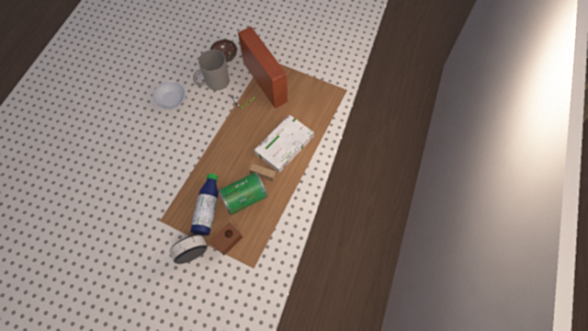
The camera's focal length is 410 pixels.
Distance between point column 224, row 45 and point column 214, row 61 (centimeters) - 10 centimeters
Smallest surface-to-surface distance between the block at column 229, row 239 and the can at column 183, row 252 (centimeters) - 1 centimeter
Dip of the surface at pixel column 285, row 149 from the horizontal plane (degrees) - 0°
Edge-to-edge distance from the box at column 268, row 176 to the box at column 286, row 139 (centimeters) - 1 centimeter
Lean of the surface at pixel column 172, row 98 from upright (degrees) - 90°
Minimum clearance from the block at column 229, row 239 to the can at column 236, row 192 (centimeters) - 2 centimeters
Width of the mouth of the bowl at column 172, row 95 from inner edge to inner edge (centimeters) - 9 centimeters
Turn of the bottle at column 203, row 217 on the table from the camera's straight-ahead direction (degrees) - 8°
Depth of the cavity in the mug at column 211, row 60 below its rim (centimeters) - 9 centimeters
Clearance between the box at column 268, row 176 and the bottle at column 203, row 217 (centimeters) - 8 centimeters
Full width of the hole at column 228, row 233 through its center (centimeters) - 2 centimeters
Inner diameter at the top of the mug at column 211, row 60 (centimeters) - 7 centimeters
